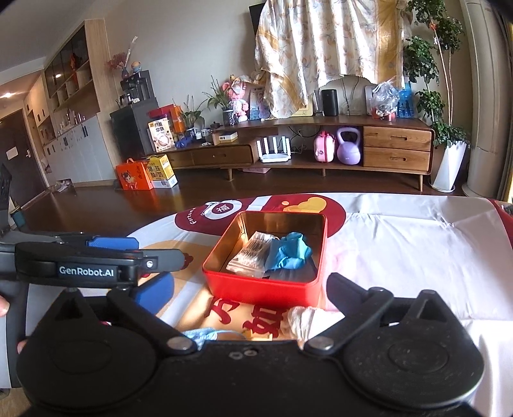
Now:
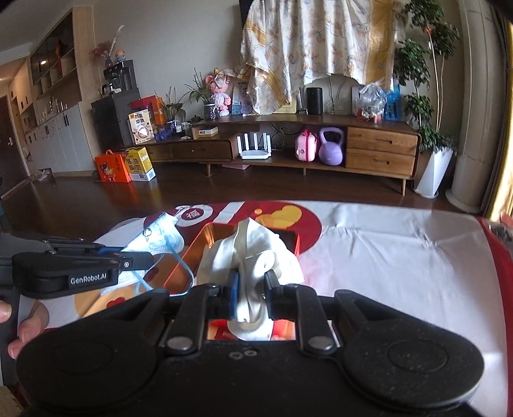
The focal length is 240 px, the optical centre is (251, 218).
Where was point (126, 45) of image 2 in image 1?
[141, 56]
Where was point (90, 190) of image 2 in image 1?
[112, 198]
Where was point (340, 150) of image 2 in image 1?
[357, 149]
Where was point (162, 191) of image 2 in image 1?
[184, 196]
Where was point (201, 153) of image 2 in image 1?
[222, 158]
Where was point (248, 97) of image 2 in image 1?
[265, 101]
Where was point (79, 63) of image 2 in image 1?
[95, 75]
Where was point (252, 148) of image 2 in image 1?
[272, 152]
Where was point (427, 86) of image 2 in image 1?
[437, 81]
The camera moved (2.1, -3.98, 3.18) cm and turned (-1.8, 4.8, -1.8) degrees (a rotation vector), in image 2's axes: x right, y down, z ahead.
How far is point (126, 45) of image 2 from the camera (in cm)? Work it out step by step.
In image 1: (141, 56)
Lens distortion: too large to triangulate
Depth ≈ 175.4 cm
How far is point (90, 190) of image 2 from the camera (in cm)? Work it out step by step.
In image 1: (112, 198)
Lens distortion: too large to triangulate
Depth ≈ 217.0 cm
